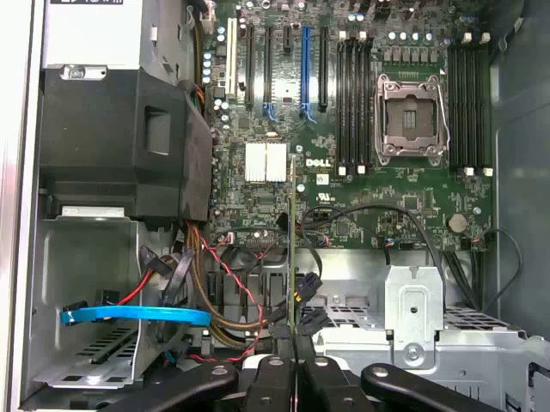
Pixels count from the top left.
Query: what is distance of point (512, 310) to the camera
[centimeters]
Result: Point (512, 310) has a depth from the camera of 33.7 cm.
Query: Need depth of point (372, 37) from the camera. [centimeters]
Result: In camera coordinates, point (372, 37) has a depth of 38.6 cm.
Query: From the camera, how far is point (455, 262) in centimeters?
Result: Along the camera's viewing axis, point (455, 262) is 36.3 cm out.
